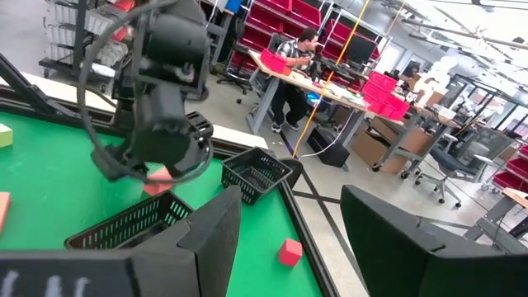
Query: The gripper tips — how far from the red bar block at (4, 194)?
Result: Approx. 41.5 cm.
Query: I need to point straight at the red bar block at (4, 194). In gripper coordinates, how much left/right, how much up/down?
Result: 34.5 cm left / 11.6 cm down.
